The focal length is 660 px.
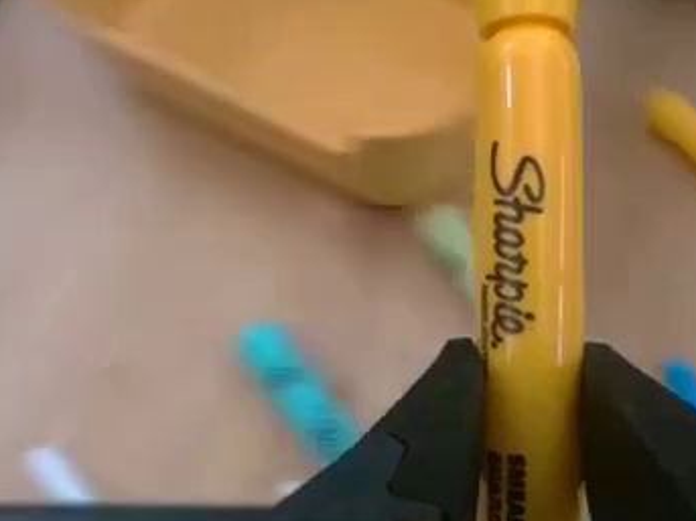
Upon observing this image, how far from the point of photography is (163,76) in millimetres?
274

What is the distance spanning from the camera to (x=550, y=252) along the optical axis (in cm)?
9.3

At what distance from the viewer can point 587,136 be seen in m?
0.304

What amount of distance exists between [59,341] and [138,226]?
0.056 meters

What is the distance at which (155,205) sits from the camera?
0.995 ft

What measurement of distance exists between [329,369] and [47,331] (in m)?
0.113

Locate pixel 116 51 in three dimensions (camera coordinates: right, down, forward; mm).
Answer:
(-88, -81, 276)

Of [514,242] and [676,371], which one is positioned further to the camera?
[676,371]

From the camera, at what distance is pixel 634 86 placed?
0.308 metres

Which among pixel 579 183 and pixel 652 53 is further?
pixel 652 53

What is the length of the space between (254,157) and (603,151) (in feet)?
0.525

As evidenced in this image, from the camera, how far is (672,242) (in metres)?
0.271

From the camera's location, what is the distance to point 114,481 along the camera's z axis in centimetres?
25.5

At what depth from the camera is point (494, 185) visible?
0.097 meters

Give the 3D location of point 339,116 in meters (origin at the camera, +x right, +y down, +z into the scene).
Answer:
(-0.002, -0.066, 0.311)

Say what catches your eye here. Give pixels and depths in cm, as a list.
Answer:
- yellow marker (526, 157): 9.4 cm

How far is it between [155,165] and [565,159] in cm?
24.8

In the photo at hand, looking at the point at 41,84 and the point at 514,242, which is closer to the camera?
the point at 514,242
